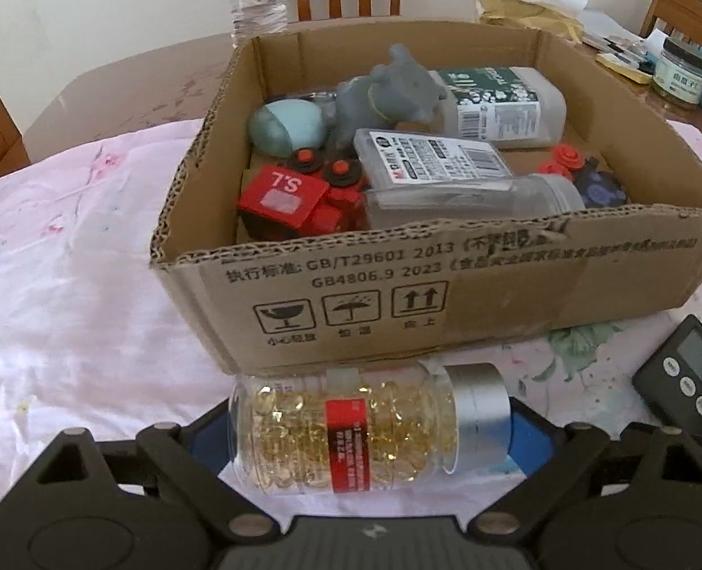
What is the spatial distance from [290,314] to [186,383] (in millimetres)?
72

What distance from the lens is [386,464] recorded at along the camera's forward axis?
4.68 inches

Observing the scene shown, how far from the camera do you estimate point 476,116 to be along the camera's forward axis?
8.97 inches

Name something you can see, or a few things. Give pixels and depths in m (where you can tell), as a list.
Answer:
- clear capsule bottle (368, 428)
- cardboard box (492, 290): 0.148 m
- grey elephant toy (385, 94): 0.208 m
- pink floral cloth (59, 319): 0.201 m

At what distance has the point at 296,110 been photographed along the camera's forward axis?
0.26 meters

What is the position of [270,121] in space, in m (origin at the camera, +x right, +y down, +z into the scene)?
(-0.052, -0.105, 0.250)

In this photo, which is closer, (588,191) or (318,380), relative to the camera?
(318,380)

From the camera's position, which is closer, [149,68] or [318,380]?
[318,380]

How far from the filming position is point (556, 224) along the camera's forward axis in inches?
4.90

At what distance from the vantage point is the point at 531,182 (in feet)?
0.53

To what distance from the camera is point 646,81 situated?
0.40 m

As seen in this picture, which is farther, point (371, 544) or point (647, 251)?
point (647, 251)

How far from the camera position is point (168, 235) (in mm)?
131

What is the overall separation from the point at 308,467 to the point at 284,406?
20mm

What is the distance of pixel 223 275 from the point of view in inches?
4.96

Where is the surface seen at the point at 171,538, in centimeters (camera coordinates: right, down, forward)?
(-2.9, 3.9, 5.2)

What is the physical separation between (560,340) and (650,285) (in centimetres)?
5.3

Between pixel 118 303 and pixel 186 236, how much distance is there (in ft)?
0.31
